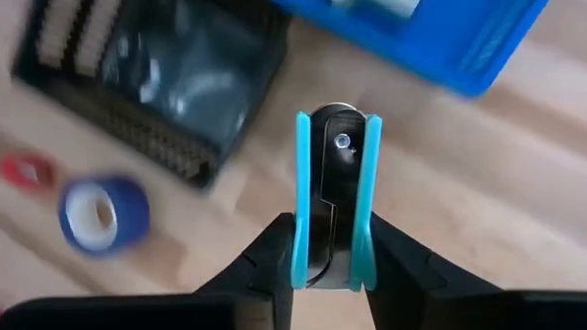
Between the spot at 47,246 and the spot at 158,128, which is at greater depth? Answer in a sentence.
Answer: Comparing the spot at 47,246 with the spot at 158,128, the object at greater depth is the spot at 47,246.
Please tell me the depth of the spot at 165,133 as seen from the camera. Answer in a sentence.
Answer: The range from the camera to the spot at 165,133 is 221 millimetres.
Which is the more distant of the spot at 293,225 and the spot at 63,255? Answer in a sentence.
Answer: Given the spot at 293,225 and the spot at 63,255, the farther one from the lens is the spot at 63,255.
